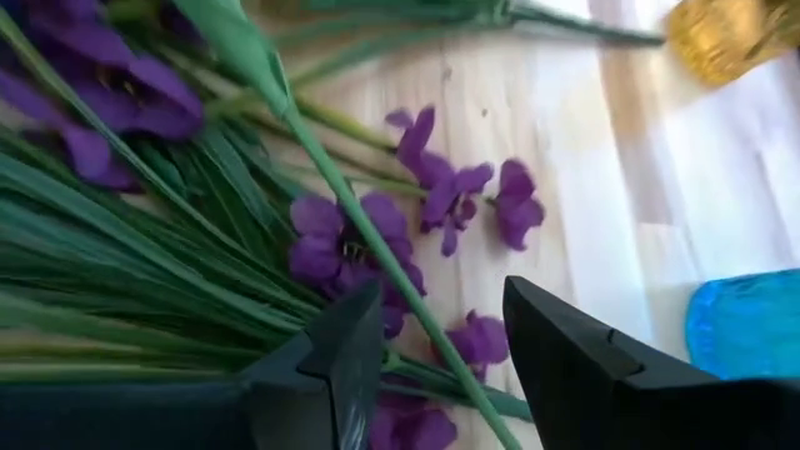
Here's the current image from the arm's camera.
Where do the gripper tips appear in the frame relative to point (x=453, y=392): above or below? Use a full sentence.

In the frame, the gripper tips are above point (x=453, y=392).

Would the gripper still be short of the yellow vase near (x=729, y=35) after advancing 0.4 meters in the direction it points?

nope

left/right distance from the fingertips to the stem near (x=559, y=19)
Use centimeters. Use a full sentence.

To line the gripper up with the stem near (x=559, y=19), it needs to move 7.2 centimeters right.

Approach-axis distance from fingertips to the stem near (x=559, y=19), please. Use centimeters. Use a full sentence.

The axial distance from the jaws to the stem near (x=559, y=19) is 14.6 centimeters.

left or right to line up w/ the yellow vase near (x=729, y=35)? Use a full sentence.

Aligning the TCP with the yellow vase near (x=729, y=35) requires a shift to the right.

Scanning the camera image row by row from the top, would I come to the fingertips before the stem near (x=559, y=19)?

Nope.

